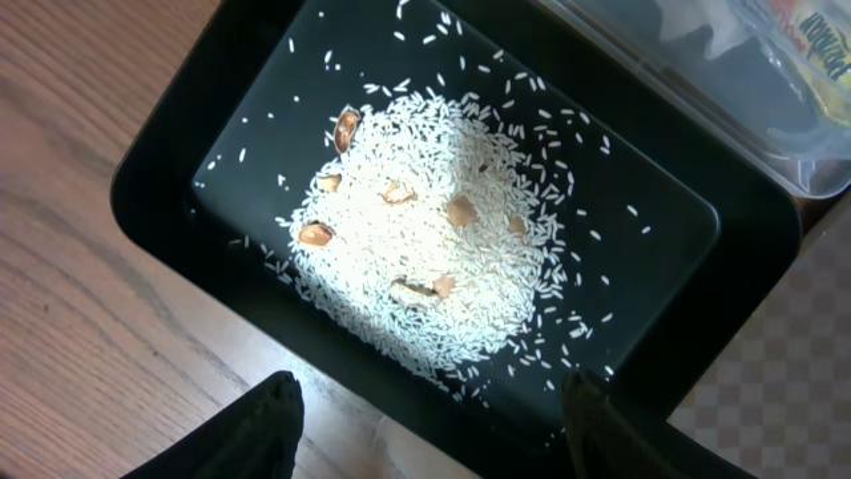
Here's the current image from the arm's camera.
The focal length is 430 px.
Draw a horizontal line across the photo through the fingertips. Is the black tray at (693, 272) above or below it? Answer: above
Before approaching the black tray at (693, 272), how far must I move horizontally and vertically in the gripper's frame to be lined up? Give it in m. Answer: 0.144 to the right and 0.045 down
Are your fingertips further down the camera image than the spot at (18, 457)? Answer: no
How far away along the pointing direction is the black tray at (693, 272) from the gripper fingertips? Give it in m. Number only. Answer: 0.131
